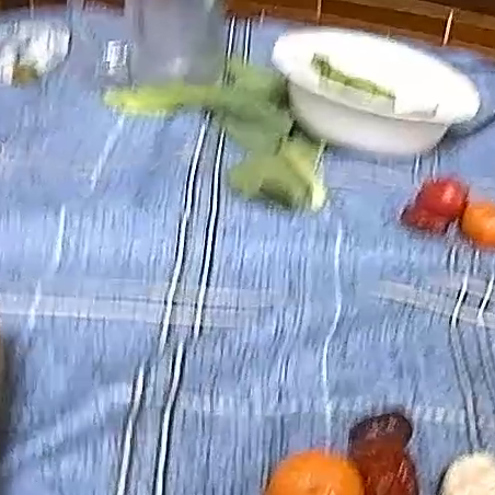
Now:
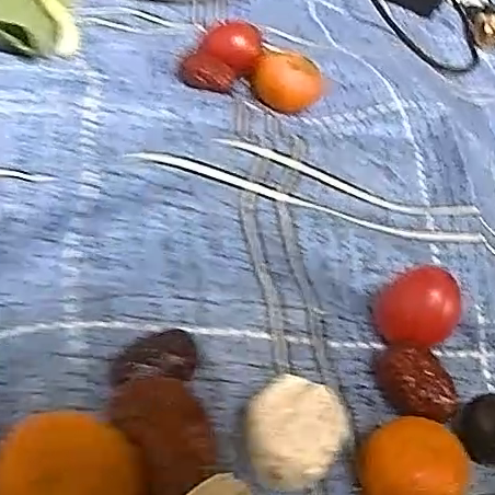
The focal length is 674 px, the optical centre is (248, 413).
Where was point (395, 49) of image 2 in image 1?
out of view
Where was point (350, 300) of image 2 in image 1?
out of view
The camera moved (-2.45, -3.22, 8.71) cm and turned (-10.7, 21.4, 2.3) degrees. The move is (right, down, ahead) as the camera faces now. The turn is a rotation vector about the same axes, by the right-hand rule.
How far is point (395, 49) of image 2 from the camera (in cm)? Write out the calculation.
Match in image 1: out of view, so can't triangulate
Estimated depth ≈ 37.8 cm
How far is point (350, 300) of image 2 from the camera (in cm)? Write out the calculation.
Match in image 1: out of view, so can't triangulate
Estimated depth ≈ 25.1 cm
